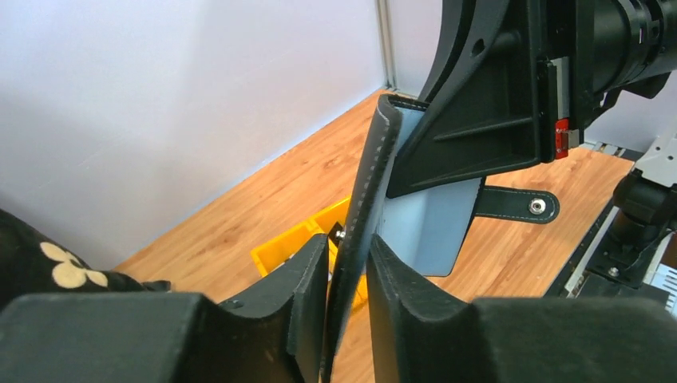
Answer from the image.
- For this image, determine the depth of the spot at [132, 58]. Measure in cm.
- About 64.8 cm.
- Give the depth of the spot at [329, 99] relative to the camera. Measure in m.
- About 1.021 m.
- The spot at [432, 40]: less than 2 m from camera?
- Yes.
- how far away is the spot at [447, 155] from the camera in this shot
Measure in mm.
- About 176 mm.
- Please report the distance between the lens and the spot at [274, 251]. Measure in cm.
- About 63.6 cm.
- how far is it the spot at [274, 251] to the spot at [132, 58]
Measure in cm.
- About 45.5 cm.
